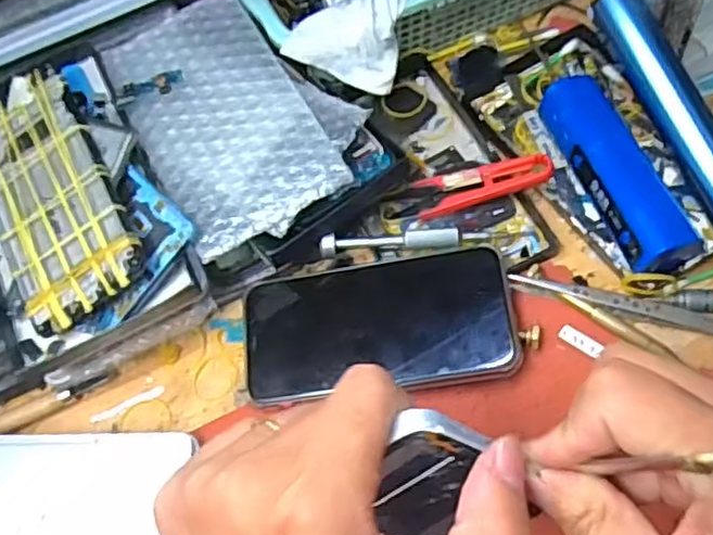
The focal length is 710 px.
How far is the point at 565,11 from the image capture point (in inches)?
19.58

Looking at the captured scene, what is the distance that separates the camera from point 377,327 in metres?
0.39

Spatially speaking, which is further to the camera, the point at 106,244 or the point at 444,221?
the point at 444,221

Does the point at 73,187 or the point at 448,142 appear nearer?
the point at 73,187

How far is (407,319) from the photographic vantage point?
1.256 feet

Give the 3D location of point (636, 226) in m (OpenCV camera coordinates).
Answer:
(0.152, -0.022, 0.379)

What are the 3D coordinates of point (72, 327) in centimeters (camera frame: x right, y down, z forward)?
(-14.7, 3.1, 37.2)

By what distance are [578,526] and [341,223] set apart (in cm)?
23.3

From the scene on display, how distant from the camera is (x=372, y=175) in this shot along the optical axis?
410mm

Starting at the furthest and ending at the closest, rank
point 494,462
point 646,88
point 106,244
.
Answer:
point 646,88, point 106,244, point 494,462

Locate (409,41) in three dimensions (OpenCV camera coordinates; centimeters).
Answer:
(3.5, -14.5, 46.4)

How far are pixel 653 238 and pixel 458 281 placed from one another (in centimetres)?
10.6

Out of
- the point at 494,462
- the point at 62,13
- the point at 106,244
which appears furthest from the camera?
the point at 62,13

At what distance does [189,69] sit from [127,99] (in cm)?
4.0

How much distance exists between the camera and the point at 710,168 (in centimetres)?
39.0

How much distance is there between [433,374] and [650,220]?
0.14 m

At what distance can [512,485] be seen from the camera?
0.21m

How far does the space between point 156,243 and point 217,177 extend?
0.05 meters

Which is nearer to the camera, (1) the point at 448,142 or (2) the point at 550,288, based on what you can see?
(2) the point at 550,288

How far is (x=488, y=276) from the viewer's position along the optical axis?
0.39 m

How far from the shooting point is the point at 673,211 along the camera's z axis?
381 mm

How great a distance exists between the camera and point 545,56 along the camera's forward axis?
0.47m

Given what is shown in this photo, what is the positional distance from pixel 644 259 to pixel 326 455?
0.802 ft
